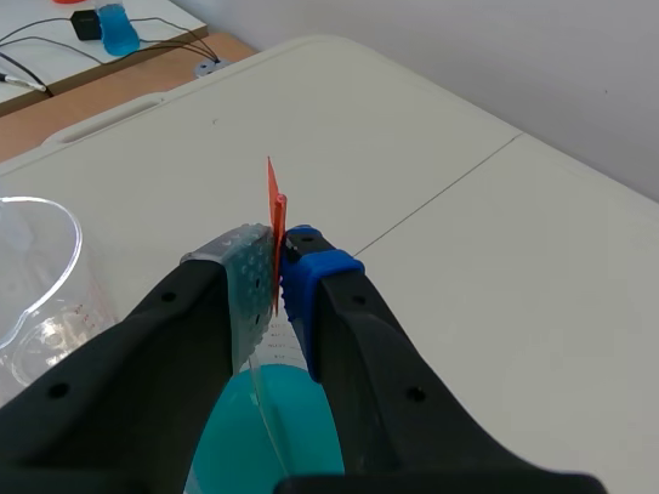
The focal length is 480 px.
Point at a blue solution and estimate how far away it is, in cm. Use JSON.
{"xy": [118, 35], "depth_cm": 90.6}
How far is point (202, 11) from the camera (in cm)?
102.1
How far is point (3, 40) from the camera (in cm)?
94.6
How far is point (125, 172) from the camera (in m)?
0.395
